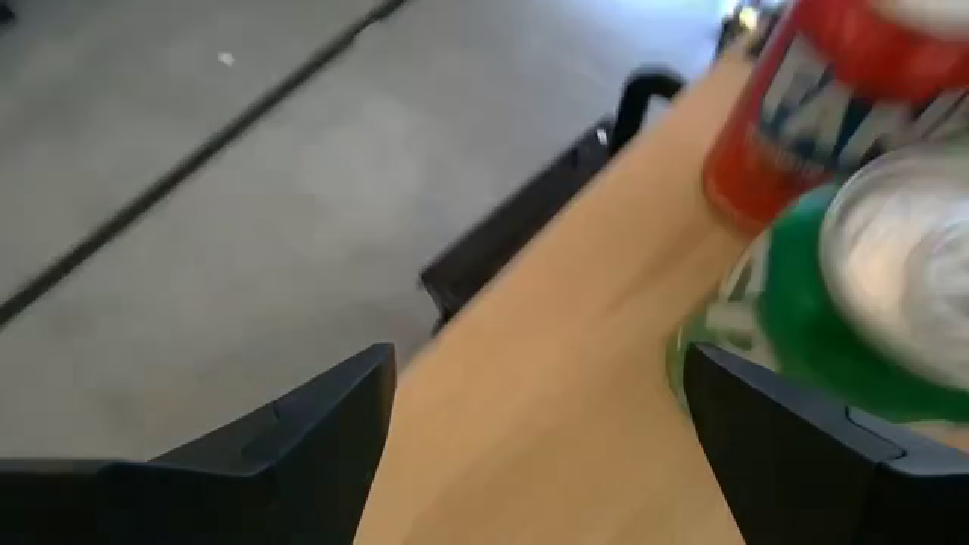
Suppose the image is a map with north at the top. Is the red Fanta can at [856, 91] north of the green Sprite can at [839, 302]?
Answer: Yes.
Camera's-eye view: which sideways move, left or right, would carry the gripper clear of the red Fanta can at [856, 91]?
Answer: Left.
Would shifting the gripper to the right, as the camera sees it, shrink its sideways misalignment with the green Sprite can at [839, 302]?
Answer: Yes.
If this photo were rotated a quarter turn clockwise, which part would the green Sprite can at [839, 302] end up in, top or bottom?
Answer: Bottom.
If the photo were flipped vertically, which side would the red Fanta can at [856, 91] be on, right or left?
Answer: Right.
